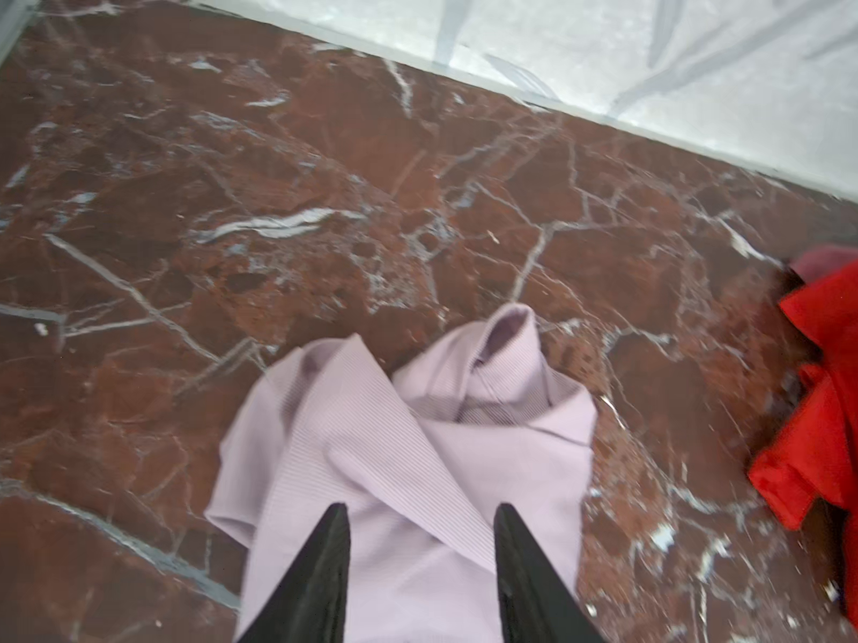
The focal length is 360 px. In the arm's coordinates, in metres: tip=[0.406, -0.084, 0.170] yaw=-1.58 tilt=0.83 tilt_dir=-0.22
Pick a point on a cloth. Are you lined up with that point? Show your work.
Cloth: pixel (416, 445)
Spot straight below the gripper: (382, 494)
Error right in the picture ~ 0.017 m
Error up in the picture ~ 0.022 m
Picture right, in the arm's axes = (cos(yaw), sin(yaw)) = (cos(-1.58), sin(-1.58)) = (-0.009, -1.000)
Picture up, in the arm's axes = (-sin(yaw), cos(yaw)) = (1.000, -0.009)
Move = error right * picture right + error up * picture up = 0.017 * (-0.009, -1.000) + 0.022 * (1.000, -0.009) = (0.022, -0.017) m
Goal = tip + move = (0.406, -0.084) + (0.022, -0.017) = (0.428, -0.101) m
Distance to move = sqrt(0.022**2 + (-0.017)**2) = 0.028 m
Lined up (within 0.02 m)? 0.028 >= 0.02, so no
